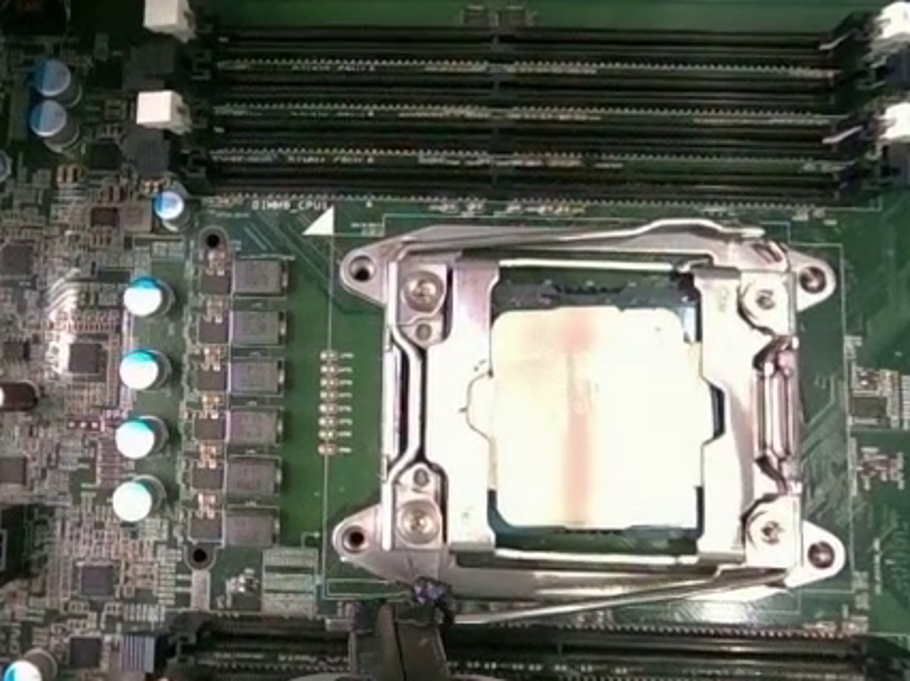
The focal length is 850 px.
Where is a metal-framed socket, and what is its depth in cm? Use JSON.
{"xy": [413, 425], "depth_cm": 17.2}
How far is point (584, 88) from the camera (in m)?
0.182
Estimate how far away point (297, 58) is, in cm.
18.6
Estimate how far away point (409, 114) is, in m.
0.182
